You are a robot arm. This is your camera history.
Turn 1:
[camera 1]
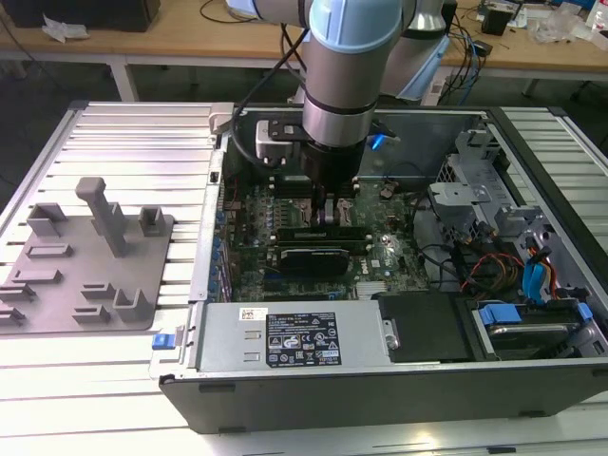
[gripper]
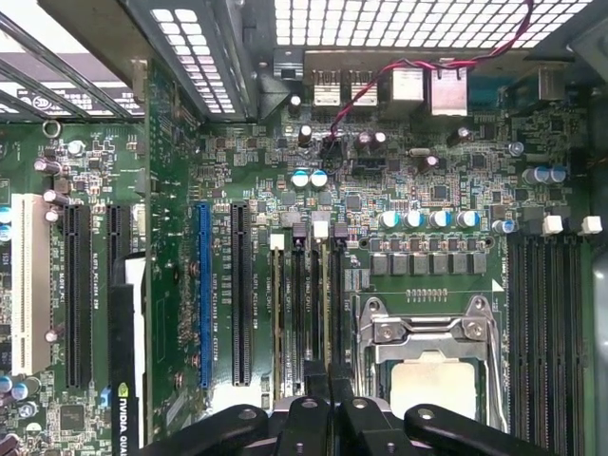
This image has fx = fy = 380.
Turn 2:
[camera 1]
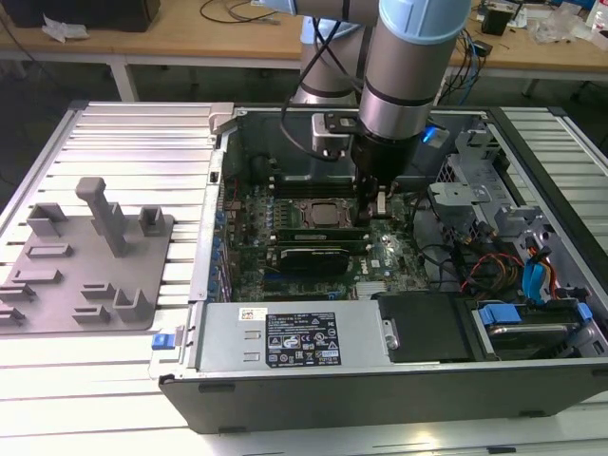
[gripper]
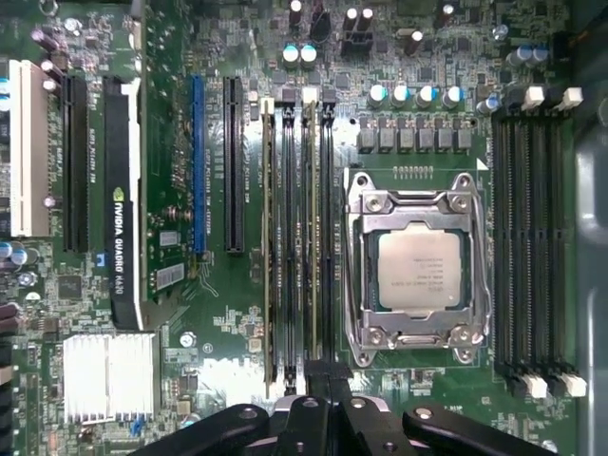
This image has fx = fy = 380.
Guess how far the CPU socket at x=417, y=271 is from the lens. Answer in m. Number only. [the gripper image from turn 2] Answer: 0.195
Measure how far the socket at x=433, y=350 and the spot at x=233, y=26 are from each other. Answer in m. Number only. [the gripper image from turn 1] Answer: 0.168
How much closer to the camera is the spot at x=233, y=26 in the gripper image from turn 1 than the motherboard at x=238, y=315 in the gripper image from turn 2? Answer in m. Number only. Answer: 0.085
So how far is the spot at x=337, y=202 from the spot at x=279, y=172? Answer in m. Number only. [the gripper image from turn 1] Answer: 0.034
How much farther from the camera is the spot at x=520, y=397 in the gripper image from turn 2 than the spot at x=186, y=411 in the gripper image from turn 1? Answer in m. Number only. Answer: 0.046
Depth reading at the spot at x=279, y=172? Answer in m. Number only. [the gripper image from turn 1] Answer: 0.194
